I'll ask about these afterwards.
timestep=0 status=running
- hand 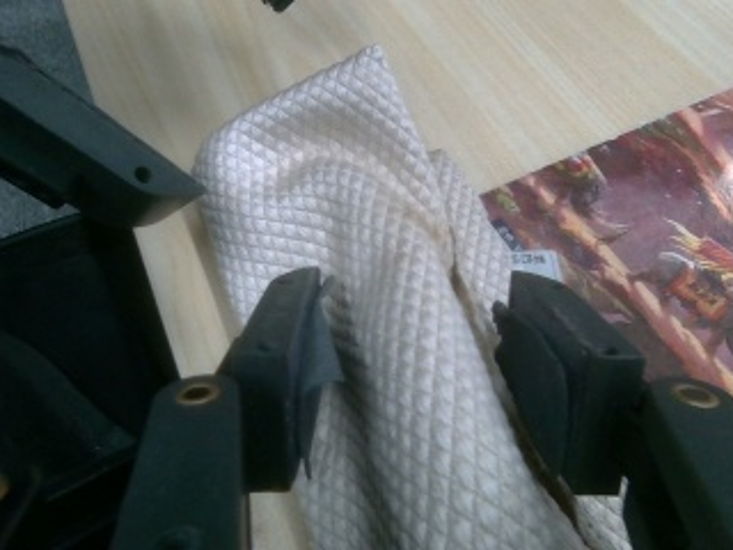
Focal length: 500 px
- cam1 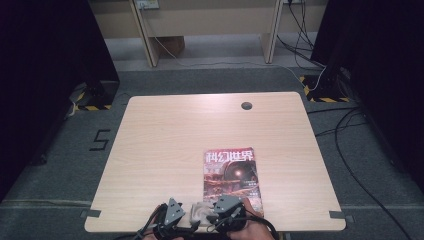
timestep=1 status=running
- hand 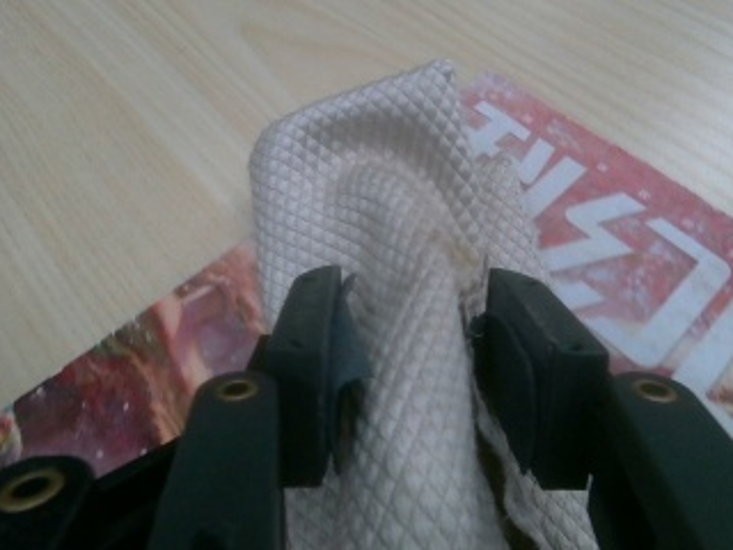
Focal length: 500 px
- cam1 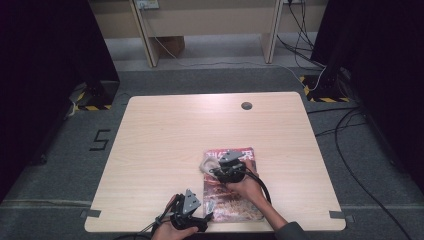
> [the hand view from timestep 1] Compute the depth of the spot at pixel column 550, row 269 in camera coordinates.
Around 12.0 centimeters.
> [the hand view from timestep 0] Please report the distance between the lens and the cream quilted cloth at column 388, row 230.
9.2 centimeters.
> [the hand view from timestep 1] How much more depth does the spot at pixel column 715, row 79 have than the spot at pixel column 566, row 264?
Around 4.5 centimeters, I think.
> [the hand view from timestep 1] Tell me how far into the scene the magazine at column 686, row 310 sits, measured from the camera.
Its depth is about 11.8 centimeters.
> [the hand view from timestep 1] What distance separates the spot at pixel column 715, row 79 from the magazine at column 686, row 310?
Around 10.1 centimeters.
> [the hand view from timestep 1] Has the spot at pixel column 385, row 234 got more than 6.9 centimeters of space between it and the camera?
yes
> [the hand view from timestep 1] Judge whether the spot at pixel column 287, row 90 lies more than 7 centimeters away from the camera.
yes
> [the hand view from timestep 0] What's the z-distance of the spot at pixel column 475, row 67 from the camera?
16.7 centimeters or so.
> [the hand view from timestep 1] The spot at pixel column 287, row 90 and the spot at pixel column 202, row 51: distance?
Best guess: 3.9 centimeters.
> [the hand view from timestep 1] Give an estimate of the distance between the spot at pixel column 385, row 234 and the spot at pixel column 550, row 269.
Looks like 4.7 centimeters.
